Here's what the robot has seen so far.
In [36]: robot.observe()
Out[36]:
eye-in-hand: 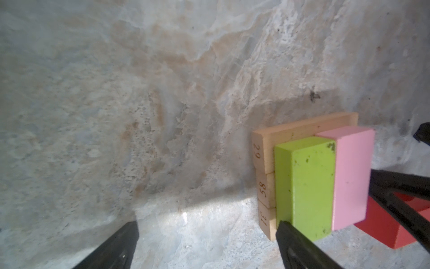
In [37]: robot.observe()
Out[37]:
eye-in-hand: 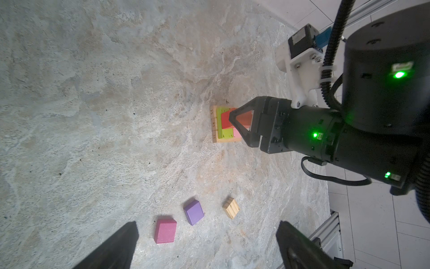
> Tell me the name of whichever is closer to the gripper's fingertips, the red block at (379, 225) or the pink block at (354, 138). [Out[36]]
The pink block.
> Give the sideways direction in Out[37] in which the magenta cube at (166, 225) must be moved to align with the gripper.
Right.
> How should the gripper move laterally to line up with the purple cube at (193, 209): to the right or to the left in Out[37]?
Left.
